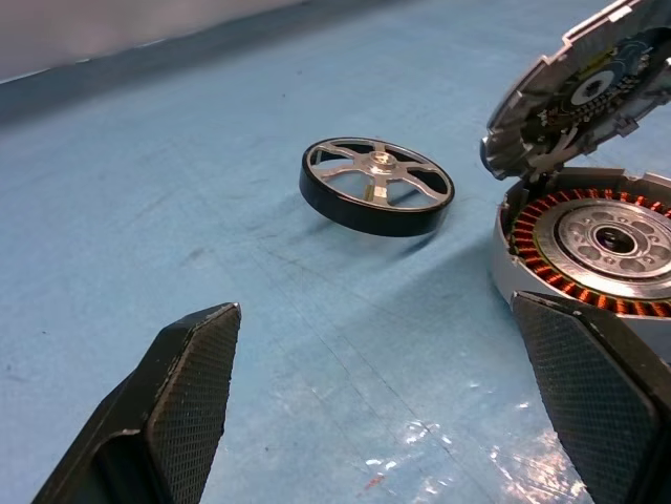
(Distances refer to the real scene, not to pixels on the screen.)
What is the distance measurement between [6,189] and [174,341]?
0.25 metres

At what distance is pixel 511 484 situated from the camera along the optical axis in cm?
12.7

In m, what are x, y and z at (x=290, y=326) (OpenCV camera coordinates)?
(-0.019, 0.030, 0.173)

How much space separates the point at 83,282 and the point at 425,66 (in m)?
0.32

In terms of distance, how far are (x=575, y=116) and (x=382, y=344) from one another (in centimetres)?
12.1

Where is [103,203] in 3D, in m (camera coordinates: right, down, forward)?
(-0.137, -0.031, 0.241)

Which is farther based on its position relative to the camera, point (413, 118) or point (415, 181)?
point (413, 118)

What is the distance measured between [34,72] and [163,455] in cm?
49.0

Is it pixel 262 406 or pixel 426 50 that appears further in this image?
pixel 426 50

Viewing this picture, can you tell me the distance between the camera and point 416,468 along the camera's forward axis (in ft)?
0.43

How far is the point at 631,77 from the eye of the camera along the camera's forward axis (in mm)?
153

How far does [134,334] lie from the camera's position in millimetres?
173

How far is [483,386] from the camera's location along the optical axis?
0.15m

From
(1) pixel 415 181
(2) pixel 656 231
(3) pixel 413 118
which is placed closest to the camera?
(2) pixel 656 231

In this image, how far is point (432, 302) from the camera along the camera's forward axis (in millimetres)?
183

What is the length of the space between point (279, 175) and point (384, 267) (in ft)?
0.33

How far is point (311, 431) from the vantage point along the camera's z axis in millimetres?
142

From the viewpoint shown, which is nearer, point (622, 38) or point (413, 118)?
point (622, 38)

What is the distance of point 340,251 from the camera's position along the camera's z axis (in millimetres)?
210

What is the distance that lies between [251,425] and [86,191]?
0.623ft

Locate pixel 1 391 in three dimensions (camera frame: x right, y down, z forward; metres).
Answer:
(-0.128, 0.052, 0.156)

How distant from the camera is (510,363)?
0.522 ft

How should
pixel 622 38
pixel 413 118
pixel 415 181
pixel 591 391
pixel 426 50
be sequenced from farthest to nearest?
pixel 426 50 → pixel 413 118 → pixel 415 181 → pixel 622 38 → pixel 591 391
